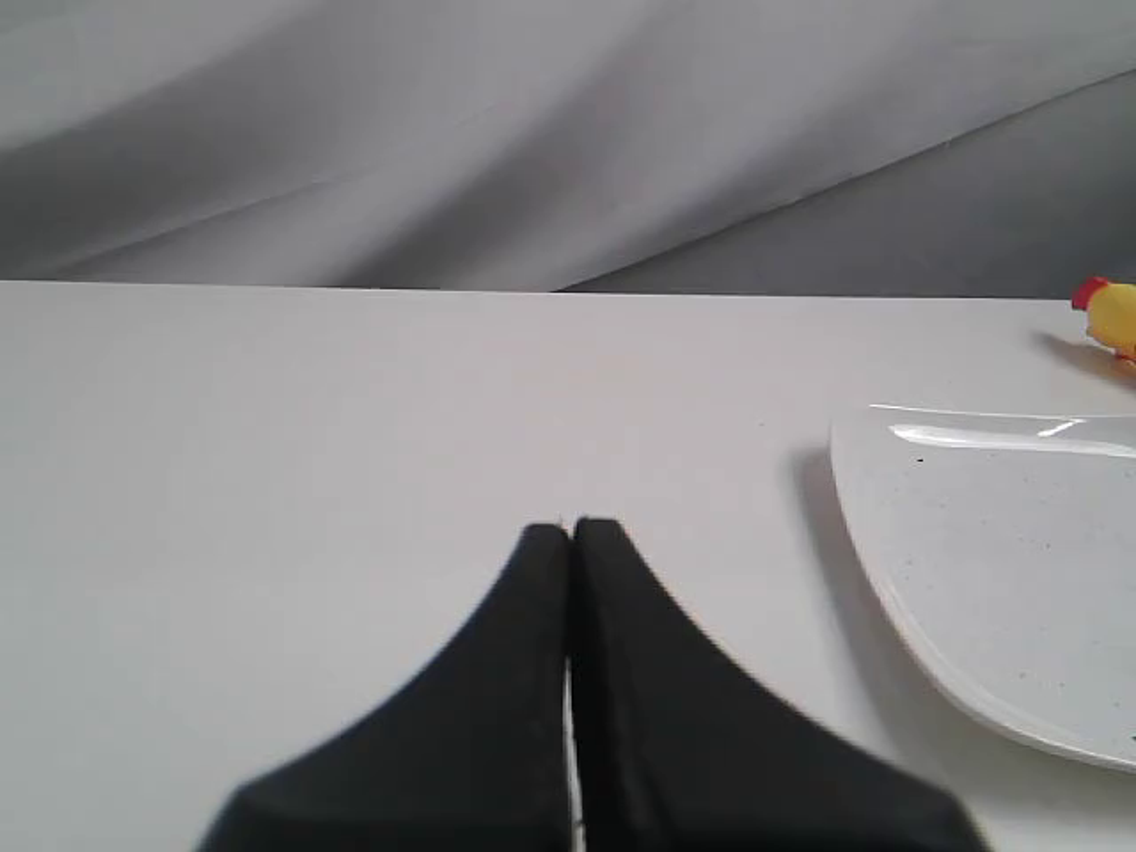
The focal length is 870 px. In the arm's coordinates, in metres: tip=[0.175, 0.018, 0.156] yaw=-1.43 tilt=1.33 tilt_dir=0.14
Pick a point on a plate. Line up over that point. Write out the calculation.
Plate: pixel (925, 586)
Going straight down, the gripper lands: below the image
Offset right in the image ≈ 0.151 m
Offset up in the image ≈ 0.175 m
Image right, in the arm's axes = (cos(yaw), sin(yaw)) = (cos(-1.43), sin(-1.43)) = (0.140, -0.990)
Image up, in the arm's axes = (-sin(yaw), cos(yaw)) = (0.990, 0.140)
Move = offset right × image right + offset up × image up = 0.151 × (0.140, -0.990) + 0.175 × (0.990, 0.140) = (0.194, -0.125) m
Target = tip + move = (0.175, 0.018) + (0.194, -0.125) = (0.369, -0.107) m
Distance to move = √(0.194² + (-0.125)²) = 0.231 m
Lined up before moving (within 0.02 m)? 0.231 ≥ 0.02, so no
